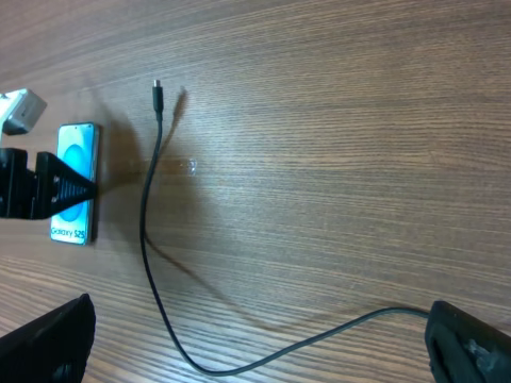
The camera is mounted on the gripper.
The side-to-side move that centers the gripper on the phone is 221 millimetres to the left.
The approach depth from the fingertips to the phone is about 329 millimetres.
